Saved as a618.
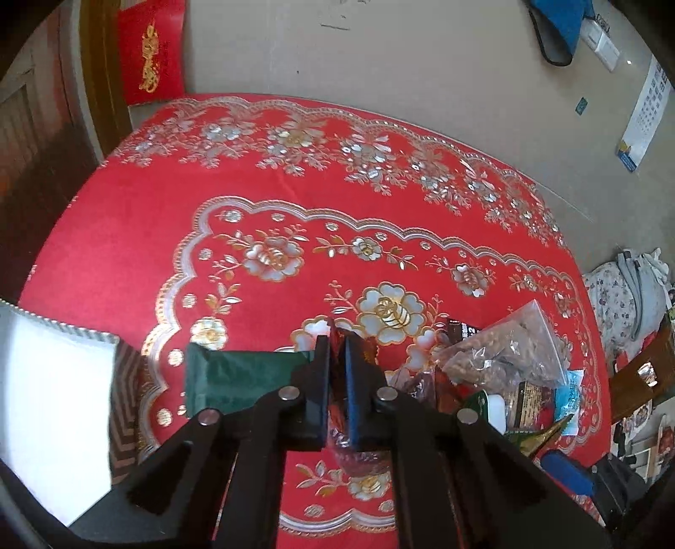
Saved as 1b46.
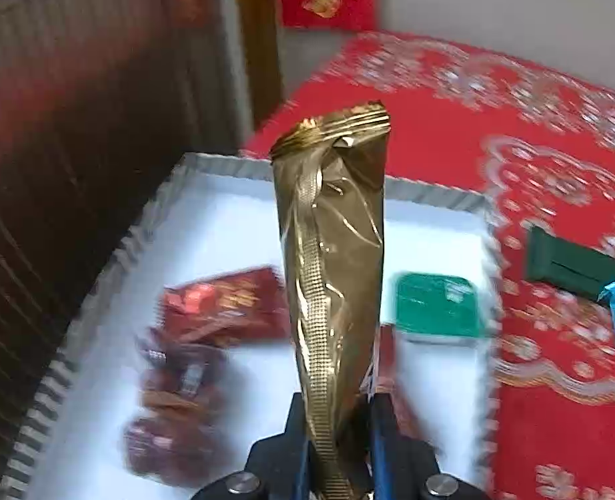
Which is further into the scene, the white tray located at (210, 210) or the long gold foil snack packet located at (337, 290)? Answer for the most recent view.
The white tray.
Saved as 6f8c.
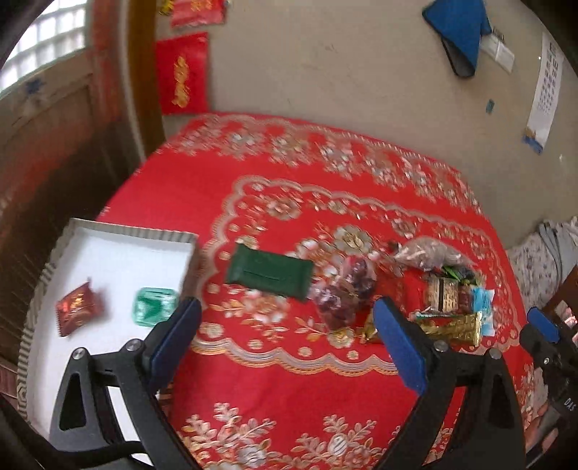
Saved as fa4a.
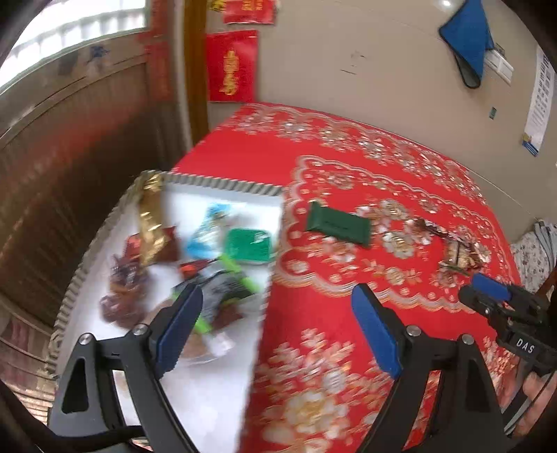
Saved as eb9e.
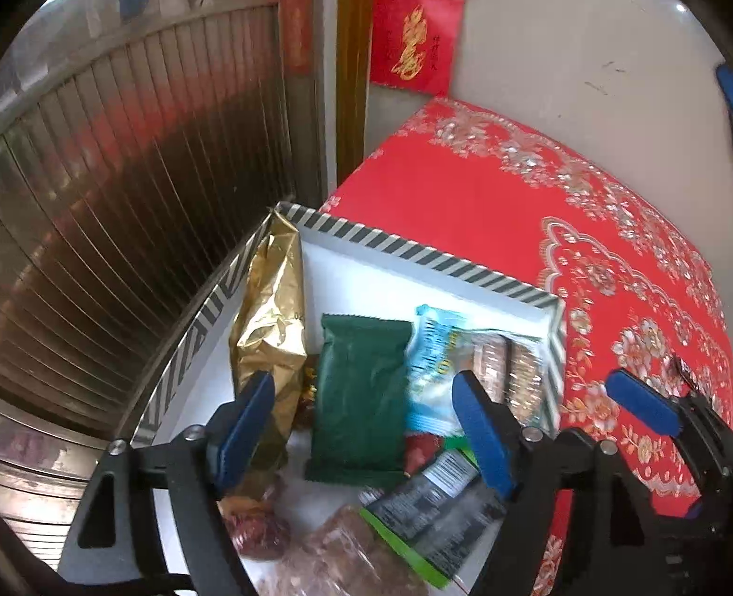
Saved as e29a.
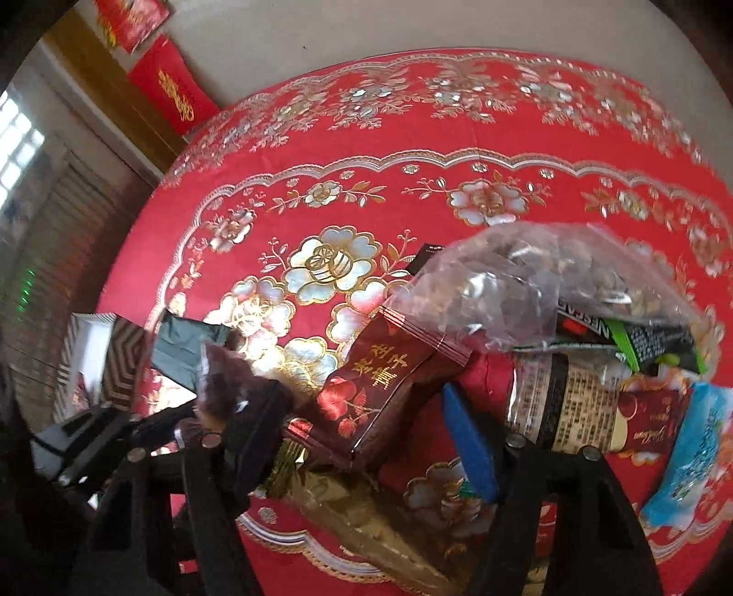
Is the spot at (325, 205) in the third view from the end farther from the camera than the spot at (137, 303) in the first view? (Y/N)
Y.
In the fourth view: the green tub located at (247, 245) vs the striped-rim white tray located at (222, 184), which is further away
The striped-rim white tray.
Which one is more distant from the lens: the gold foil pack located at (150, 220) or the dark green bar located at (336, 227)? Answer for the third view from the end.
The dark green bar.
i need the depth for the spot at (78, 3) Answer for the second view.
34.2 centimeters.
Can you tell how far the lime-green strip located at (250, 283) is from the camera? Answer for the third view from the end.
19.1 centimeters.
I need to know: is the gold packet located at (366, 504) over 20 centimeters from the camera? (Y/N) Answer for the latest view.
N.
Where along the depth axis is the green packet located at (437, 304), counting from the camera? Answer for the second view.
22.2 centimeters.
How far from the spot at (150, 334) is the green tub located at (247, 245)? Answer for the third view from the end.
17.2 centimeters.
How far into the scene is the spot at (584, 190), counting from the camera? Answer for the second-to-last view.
34.0 centimeters.
